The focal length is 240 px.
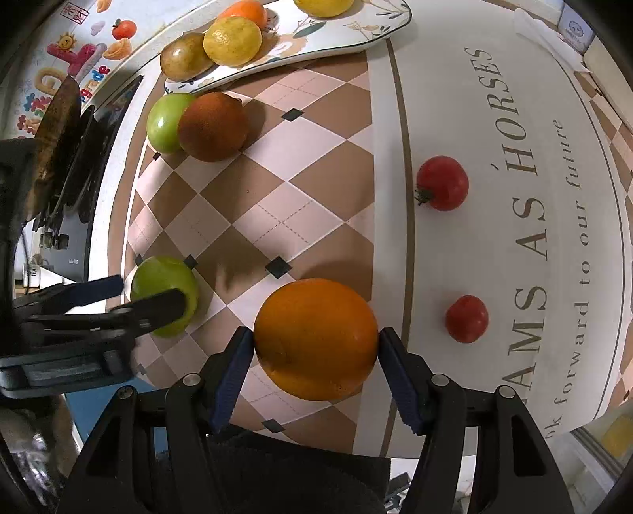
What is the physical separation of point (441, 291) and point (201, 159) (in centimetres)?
18.6

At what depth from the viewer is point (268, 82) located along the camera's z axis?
17.1cm

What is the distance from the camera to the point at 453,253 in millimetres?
128

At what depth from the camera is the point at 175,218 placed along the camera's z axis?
0.624ft

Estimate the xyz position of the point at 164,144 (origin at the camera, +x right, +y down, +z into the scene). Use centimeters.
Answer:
(-13.3, -11.0, 16.6)

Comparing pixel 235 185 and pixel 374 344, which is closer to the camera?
pixel 374 344

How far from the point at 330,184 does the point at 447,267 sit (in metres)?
0.089

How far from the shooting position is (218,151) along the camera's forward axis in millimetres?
150

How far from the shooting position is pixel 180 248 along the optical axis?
7.32 inches

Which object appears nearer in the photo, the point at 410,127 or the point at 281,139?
the point at 410,127

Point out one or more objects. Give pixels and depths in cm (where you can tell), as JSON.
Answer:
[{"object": "mat", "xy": [514, 198], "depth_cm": 11.5}, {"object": "plate", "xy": [336, 44]}, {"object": "lemon", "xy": [232, 40]}, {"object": "dark orange fruit", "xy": [214, 127], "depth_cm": 13.4}, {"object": "brownish fruit", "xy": [184, 55]}]

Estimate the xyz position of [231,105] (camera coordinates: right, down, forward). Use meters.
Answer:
(-0.058, -0.114, 0.136)

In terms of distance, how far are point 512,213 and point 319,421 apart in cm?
19.0

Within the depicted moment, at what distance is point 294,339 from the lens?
95mm

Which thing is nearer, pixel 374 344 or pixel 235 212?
pixel 374 344

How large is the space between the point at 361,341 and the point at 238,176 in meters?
0.148

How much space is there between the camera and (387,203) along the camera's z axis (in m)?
0.140

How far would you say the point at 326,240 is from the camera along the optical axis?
5.91 inches
